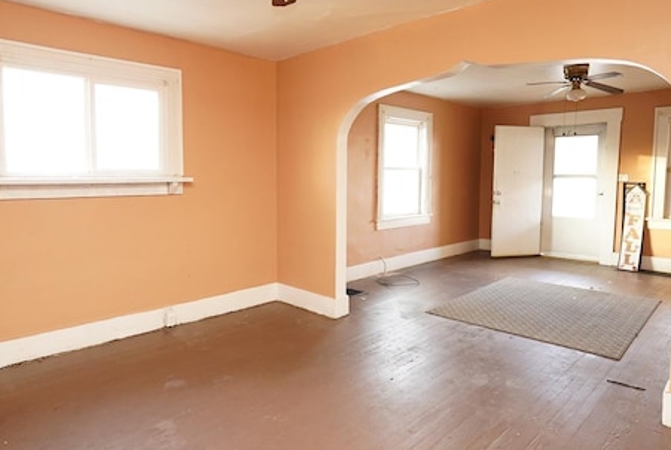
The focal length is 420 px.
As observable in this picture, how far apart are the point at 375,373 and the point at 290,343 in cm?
74

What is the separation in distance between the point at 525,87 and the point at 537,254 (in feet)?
9.08

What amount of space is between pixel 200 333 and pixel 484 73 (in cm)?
393

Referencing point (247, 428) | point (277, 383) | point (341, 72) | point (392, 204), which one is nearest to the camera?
point (247, 428)

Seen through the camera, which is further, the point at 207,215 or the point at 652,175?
the point at 652,175

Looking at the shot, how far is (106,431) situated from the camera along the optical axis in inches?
81.6

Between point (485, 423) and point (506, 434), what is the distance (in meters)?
0.11

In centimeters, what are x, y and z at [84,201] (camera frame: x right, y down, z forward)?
(-186, -17, 288)

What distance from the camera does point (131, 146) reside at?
3.12 metres

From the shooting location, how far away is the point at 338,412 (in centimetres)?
238

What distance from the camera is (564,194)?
6.85m

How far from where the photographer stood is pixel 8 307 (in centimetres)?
260

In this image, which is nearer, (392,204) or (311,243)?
(311,243)

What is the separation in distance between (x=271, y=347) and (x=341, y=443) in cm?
119

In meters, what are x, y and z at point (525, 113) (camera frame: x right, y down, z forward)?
(2.95, -1.76, 6.93)

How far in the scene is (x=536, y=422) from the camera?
241cm

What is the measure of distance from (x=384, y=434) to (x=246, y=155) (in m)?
2.67

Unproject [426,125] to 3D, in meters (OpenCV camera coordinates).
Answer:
(1.25, -1.41, 6.07)

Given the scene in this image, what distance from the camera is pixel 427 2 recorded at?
2.76 metres

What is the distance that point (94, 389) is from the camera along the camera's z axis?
8.02 feet

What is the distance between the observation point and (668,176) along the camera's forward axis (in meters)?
5.98

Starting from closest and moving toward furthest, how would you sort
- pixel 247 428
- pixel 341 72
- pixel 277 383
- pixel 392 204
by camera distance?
pixel 247 428
pixel 277 383
pixel 341 72
pixel 392 204

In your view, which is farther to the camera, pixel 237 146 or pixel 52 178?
pixel 237 146
